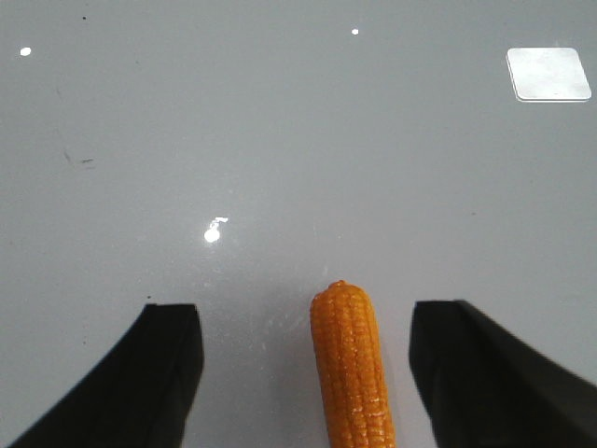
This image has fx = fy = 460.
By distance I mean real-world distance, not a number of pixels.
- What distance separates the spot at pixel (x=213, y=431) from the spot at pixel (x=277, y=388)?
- A straight line from the spot at pixel (x=213, y=431) to the spot at pixel (x=277, y=388) would be 5.0 centimeters long.
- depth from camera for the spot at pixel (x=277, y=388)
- The camera sees the spot at pixel (x=277, y=388) at a depth of 31.9 centimeters.
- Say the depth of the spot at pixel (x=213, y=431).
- The camera is separated from the spot at pixel (x=213, y=431) by 30.7 centimeters.
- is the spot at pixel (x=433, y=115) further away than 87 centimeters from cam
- no
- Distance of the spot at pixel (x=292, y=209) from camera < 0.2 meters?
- no
